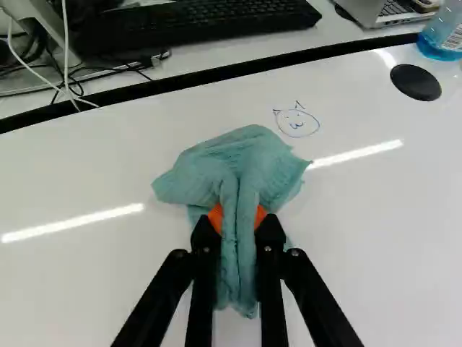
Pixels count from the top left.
To grasp the blue cat-face doodle, the gripper must open about 6 cm.
From the viewpoint of this photo, the blue cat-face doodle is 26 cm away.
